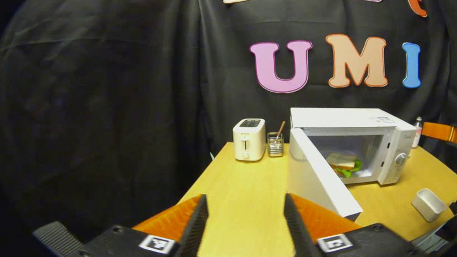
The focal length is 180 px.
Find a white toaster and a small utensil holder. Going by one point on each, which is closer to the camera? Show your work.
White toaster: pixel (249, 129), depth ≈ 72.1 cm
Small utensil holder: pixel (274, 138), depth ≈ 82.5 cm
Depths: 72.1 < 82.5
Closer: white toaster
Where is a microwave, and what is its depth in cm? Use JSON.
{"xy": [366, 133], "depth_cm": 43.0}
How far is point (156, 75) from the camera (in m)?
0.62
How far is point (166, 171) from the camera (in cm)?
65.7
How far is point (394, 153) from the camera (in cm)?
39.3
